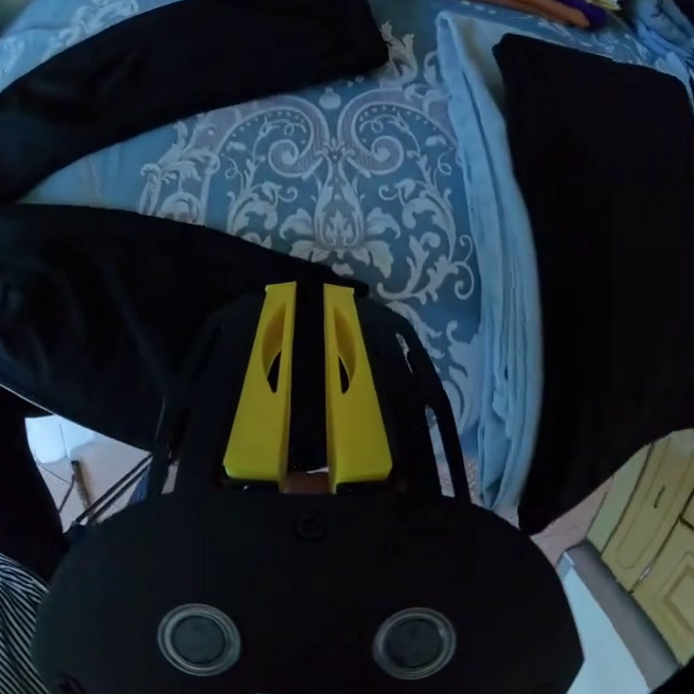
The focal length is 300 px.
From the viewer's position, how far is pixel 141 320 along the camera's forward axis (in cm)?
23.1

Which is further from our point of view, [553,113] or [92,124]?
[92,124]

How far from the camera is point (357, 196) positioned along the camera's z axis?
22.6 cm

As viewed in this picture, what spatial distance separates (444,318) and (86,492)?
63.86 inches

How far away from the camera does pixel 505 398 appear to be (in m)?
0.204

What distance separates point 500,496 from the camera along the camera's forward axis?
203mm

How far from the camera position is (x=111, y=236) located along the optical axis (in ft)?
0.741

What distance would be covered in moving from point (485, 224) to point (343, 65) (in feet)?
0.636

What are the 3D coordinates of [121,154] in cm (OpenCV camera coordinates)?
(-24.6, -20.4, 21.9)

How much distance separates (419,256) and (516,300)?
0.282 feet

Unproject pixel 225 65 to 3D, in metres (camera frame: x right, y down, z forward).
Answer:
(-0.117, -0.280, 0.195)

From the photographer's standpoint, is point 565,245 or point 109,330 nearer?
point 565,245

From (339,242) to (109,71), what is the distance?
0.393 metres

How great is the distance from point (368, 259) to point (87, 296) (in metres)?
0.288

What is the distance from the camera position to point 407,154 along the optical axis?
219 mm

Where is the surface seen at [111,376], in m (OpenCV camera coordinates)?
(-0.237, 0.040, 0.247)

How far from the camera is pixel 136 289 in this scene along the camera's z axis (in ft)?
0.752

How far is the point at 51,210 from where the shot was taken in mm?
220

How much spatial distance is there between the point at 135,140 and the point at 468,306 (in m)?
0.379

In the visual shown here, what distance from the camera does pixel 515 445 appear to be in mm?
192
